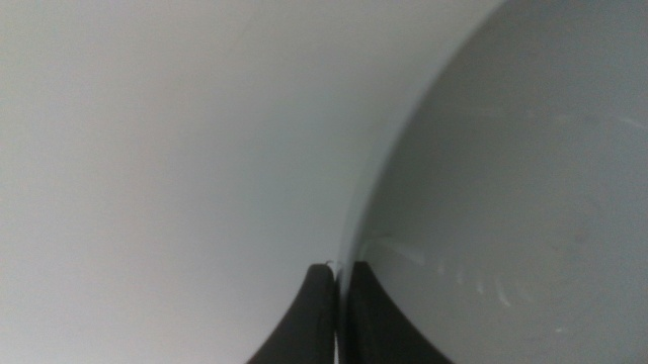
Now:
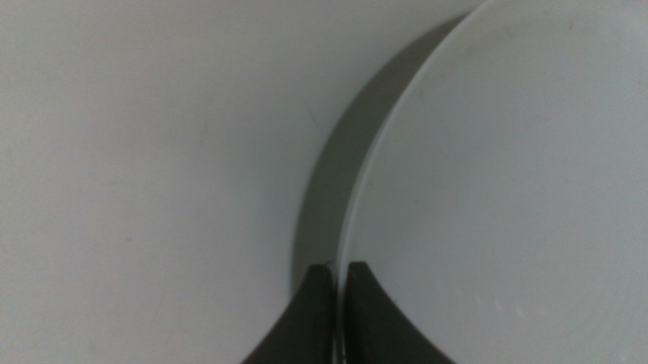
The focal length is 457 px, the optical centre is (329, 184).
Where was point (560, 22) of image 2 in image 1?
out of view
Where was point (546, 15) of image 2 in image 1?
out of view
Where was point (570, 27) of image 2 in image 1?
out of view
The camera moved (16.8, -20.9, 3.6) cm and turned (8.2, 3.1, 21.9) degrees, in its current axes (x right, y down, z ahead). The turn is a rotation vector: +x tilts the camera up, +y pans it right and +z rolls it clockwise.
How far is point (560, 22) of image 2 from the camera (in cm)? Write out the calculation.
Match in image 1: out of view, so can't triangulate
Estimated depth ≈ 16.9 cm
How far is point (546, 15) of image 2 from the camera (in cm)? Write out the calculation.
Match in image 1: out of view, so can't triangulate
Estimated depth ≈ 16.7 cm
